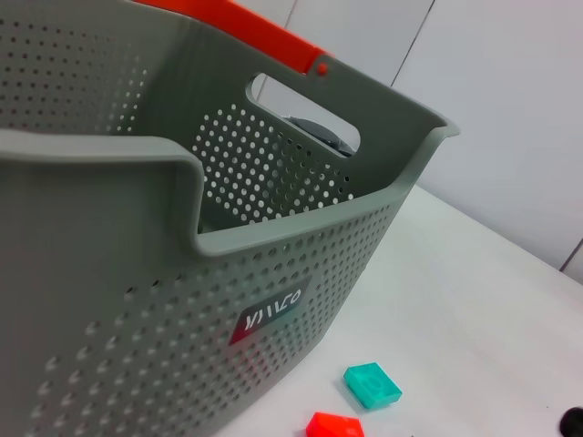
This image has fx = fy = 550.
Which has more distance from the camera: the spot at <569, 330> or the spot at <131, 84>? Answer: spot at <569, 330>
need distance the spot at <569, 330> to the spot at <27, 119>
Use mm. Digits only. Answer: 621
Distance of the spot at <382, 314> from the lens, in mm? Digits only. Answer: 519
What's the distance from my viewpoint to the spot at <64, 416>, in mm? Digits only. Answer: 184
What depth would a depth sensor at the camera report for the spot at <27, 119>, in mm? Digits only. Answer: 398
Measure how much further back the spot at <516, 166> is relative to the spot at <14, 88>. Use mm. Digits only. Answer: 496
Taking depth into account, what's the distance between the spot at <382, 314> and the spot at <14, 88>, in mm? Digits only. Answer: 355
